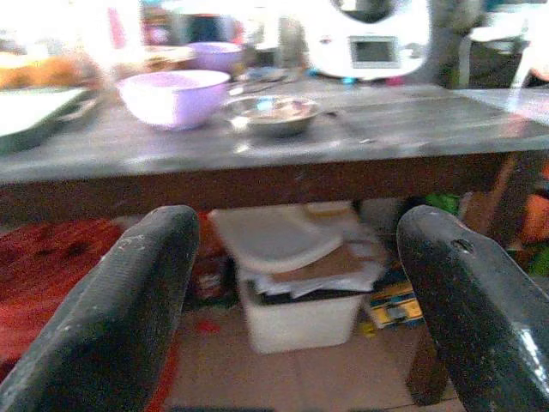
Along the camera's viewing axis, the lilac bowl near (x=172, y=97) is 430 millimetres out.
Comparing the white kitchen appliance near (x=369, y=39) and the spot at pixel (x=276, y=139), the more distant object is the white kitchen appliance near (x=369, y=39).
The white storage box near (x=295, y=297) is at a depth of 867 millimetres.
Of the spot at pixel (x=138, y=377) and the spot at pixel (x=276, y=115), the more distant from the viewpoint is the spot at pixel (x=276, y=115).
